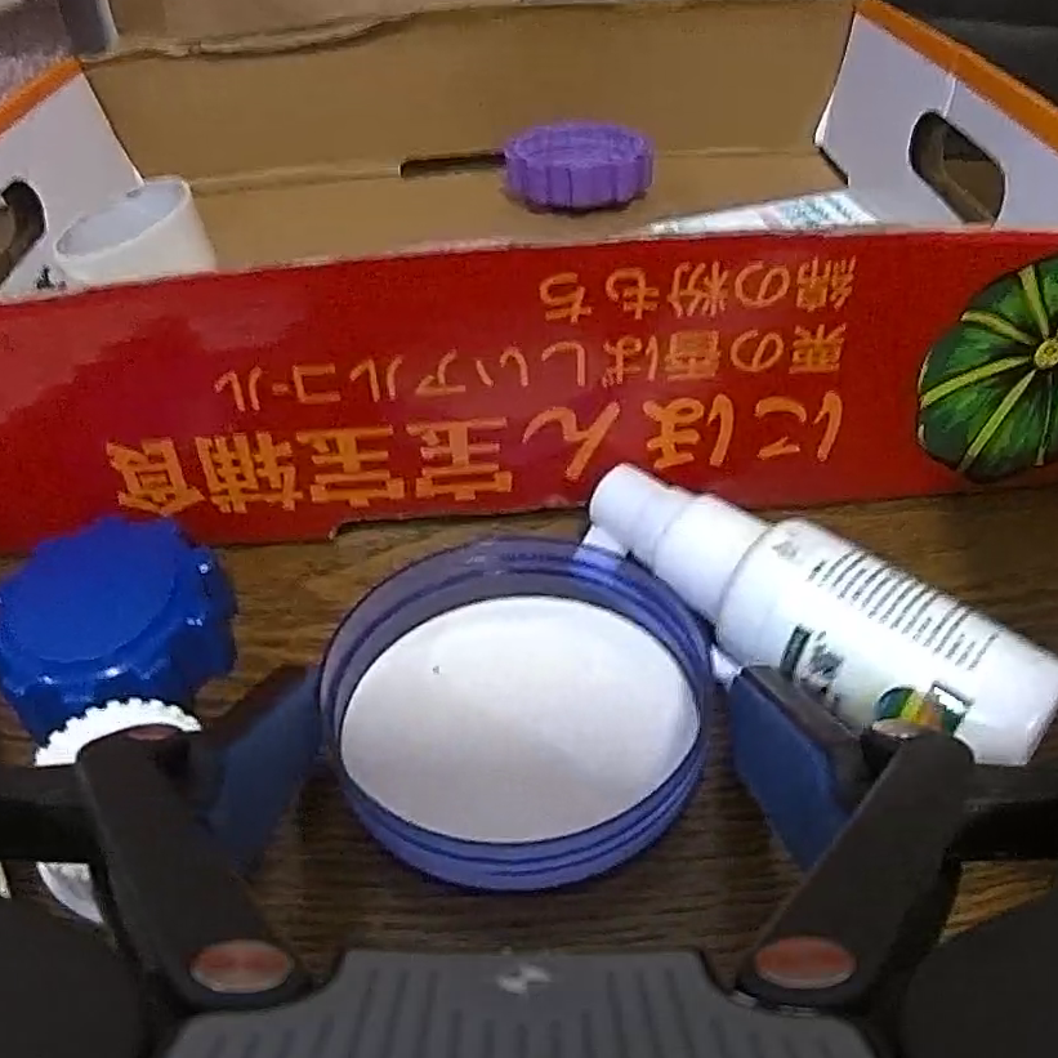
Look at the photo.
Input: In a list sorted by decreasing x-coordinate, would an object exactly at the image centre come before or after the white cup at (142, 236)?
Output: before
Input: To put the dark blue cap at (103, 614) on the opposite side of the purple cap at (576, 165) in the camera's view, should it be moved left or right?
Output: right
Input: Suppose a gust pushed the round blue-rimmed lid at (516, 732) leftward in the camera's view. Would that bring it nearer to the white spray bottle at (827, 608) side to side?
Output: no
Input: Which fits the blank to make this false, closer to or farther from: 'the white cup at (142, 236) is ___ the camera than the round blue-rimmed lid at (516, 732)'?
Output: closer to
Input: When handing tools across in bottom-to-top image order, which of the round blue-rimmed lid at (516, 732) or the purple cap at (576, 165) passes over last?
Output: the purple cap
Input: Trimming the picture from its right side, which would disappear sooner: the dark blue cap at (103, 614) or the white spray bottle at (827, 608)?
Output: the white spray bottle
